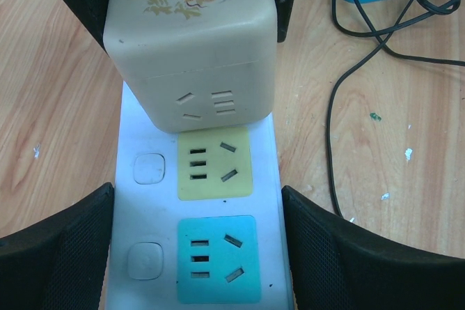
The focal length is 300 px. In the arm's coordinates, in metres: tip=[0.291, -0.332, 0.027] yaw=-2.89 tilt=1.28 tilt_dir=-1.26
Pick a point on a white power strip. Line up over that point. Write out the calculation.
White power strip: pixel (147, 277)
Spot straight below the gripper: (201, 189)
Error right in the image ≈ -0.019 m
Error up in the image ≈ -0.041 m
Image right, in the arm's axes = (cos(yaw), sin(yaw)) = (cos(-2.89), sin(-2.89)) = (-0.969, -0.249)
Image up, in the arm's axes = (-sin(yaw), cos(yaw)) = (0.249, -0.969)
Move = error right × image right + error up × image up = -0.019 × (-0.969, -0.249) + (-0.041) × (0.249, -0.969) = (0.008, 0.044) m
Goal = tip + move = (0.291, -0.332) + (0.008, 0.044) = (0.299, -0.288) m
Length of the move = √(0.008² + 0.044²) = 0.045 m
Lined up before the move (within 0.02 m)? 0.045 ≥ 0.02, so no
